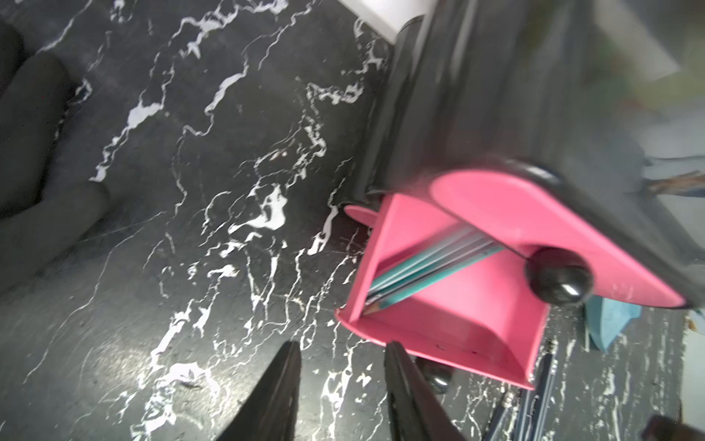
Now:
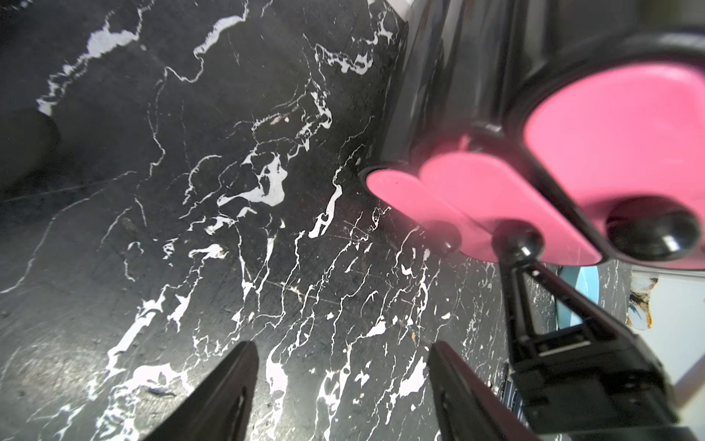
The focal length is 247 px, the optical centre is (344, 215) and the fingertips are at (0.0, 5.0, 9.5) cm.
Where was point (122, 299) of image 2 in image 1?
[159, 312]
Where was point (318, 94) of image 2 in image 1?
[311, 127]
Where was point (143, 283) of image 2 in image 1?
[174, 299]
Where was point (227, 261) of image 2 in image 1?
[239, 278]
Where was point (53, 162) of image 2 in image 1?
[109, 212]
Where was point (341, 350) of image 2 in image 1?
[342, 353]
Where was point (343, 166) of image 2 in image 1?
[338, 188]
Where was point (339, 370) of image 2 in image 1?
[341, 372]
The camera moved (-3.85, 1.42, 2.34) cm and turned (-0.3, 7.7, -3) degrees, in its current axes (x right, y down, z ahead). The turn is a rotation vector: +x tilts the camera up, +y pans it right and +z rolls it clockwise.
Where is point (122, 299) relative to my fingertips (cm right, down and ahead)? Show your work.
In image 1: (159, 312)
Lens distortion: small
Corrected for the turn = (159, 312) rotated by (0.3, -7.7, 3) degrees = (96, 311)
Disparity in x = 96 - 122 = -26 px
Pixels from centre = 96 - 344 = -248 px
Depth = (focal length * move right - pixels from centre * move ahead) / disparity = (247 * (-3.85) - (-248) * 2.34) / (-26) = (-950.95 - (-580.32)) / (-26) = -370.63 / (-26) = 14.3 cm
Right of the camera ≈ -12.9 cm
Down from the camera ≈ 4.5 cm
From the fingertips = (right, down, depth) - fingertips = (-12.9, 4.5, 14.3) - (0.0, 5.0, 9.5) = (-12.9, -0.5, 4.8) cm
Is that point where the fingertips would close? no
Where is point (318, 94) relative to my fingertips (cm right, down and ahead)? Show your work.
In image 1: (311, 127)
Lens distortion: small
Corrected for the turn = (311, 127) rotated by (0.3, -7.7, 3) degrees = (281, 121)
Disparity in x = 281 - 318 = -37 px
Pixels from centre = 281 - 344 = -63 px
Depth = (focal length * move right - pixels from centre * move ahead) / disparity = (247 * (-3.85) - (-63) * 2.34) / (-37) = (-950.95 - (-147.42)) / (-37) = -803.53 / (-37) = 21.7 cm
Right of the camera ≈ -2.3 cm
Down from the camera ≈ -10.0 cm
From the fingertips = (right, down, depth) - fingertips = (-2.3, -10.0, 21.7) - (0.0, 5.0, 9.5) = (-2.3, -15.0, 12.2) cm
Is that point where the fingertips would close? no
